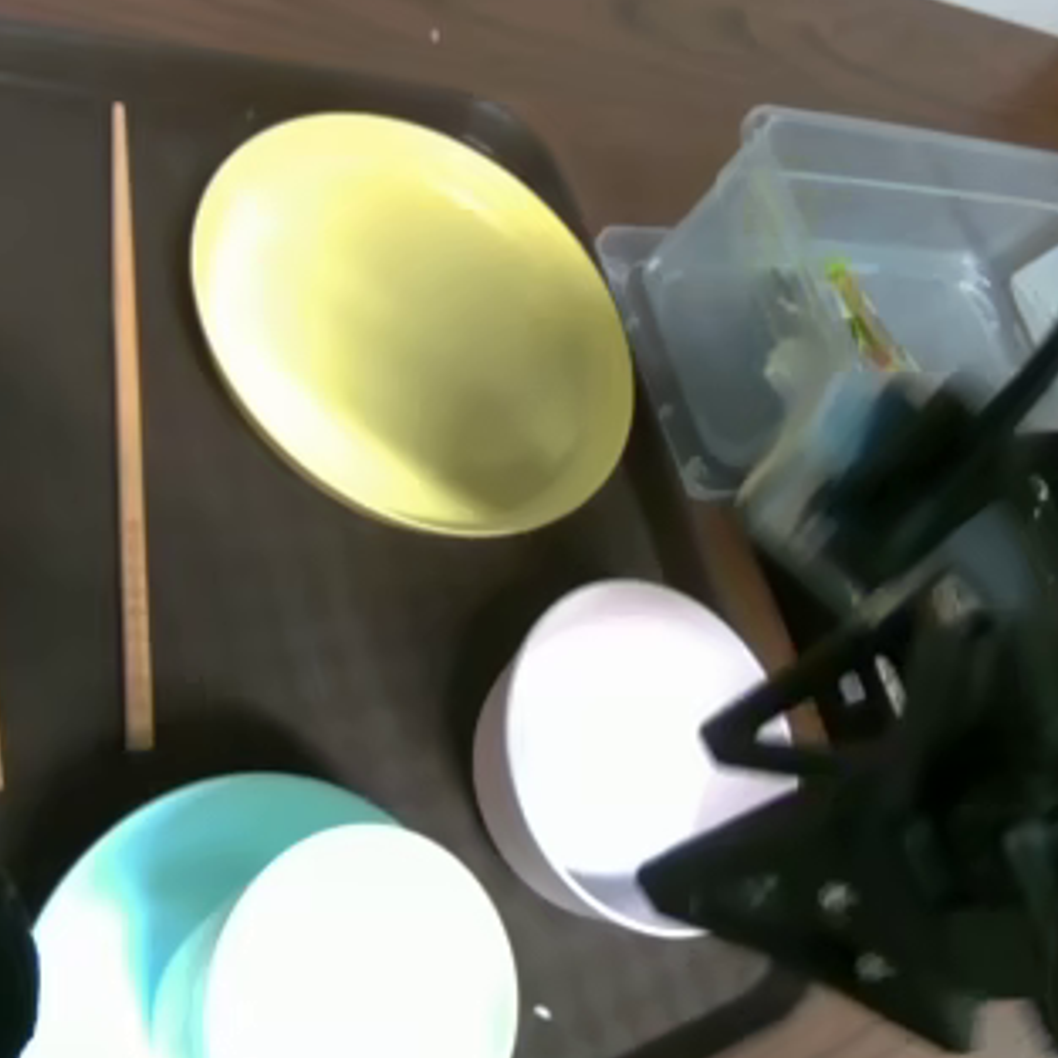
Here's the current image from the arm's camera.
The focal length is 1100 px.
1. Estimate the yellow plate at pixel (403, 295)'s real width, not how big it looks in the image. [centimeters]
18.5 cm
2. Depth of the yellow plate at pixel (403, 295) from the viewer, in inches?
17.3 in
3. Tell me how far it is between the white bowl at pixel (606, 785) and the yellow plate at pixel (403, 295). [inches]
8.1 in
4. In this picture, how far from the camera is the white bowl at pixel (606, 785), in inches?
15.7 in
